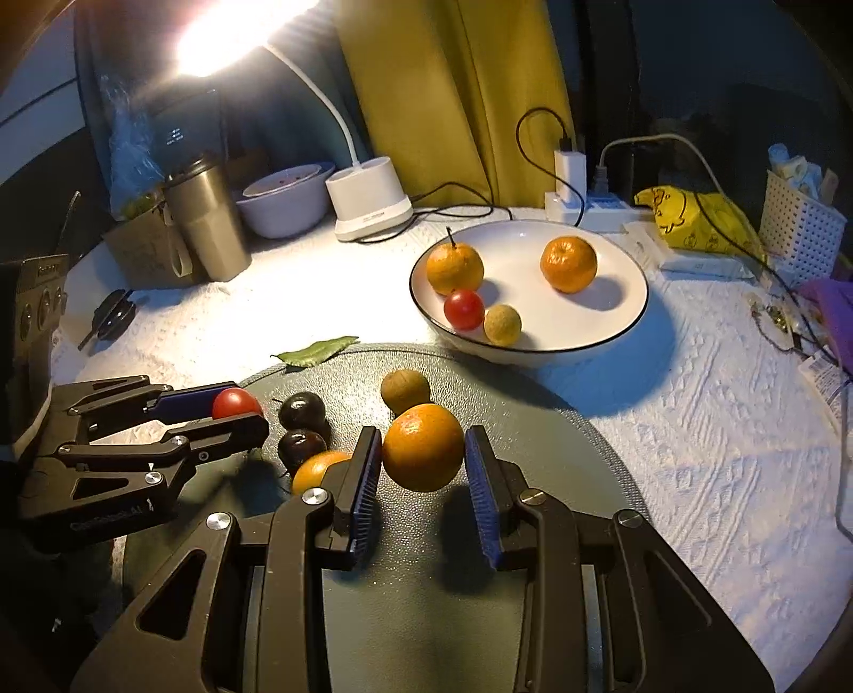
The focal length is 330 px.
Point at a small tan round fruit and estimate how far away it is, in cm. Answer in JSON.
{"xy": [404, 388], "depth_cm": 17.0}
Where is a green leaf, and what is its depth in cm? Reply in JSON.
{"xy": [309, 357], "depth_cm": 23.3}
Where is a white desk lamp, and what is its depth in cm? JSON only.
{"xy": [368, 198], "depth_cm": 38.6}
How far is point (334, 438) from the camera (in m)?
0.180
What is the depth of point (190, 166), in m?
0.264
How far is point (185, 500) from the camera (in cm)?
15.4
